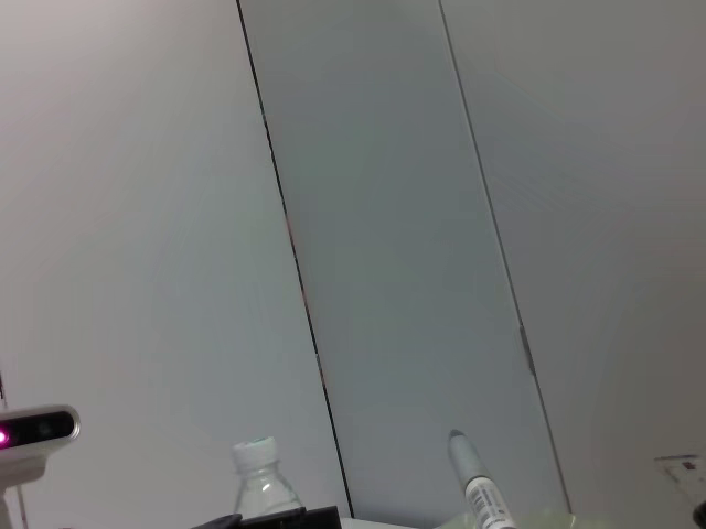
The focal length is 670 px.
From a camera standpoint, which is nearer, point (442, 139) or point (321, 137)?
point (442, 139)

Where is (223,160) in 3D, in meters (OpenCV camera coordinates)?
(-0.196, -0.152, 0.956)

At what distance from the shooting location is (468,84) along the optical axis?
2.182 ft

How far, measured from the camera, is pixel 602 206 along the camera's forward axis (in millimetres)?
562

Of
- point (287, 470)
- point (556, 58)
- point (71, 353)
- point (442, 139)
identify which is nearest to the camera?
point (556, 58)

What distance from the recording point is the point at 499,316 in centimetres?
67.4

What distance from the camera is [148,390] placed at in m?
0.84

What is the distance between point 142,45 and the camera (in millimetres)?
928

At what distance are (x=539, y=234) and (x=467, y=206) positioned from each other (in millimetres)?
95

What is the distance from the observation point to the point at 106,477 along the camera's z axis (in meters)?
0.80

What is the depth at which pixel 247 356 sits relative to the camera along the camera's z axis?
3.017 feet

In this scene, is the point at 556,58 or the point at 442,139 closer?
the point at 556,58

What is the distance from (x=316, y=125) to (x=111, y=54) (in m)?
0.29

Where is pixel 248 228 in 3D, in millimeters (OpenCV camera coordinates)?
(-160, -54, 957)

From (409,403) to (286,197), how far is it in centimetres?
36.4

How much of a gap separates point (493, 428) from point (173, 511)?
16.35 inches

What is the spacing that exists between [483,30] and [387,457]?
0.53 m

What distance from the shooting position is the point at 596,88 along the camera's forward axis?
21.79 inches

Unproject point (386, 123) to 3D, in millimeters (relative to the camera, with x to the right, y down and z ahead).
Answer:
(30, -165, 775)

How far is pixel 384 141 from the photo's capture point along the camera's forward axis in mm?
783

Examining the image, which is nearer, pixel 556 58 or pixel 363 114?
pixel 556 58

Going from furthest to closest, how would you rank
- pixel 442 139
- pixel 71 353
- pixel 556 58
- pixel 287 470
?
1. pixel 287 470
2. pixel 71 353
3. pixel 442 139
4. pixel 556 58

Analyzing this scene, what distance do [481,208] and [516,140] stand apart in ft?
0.26
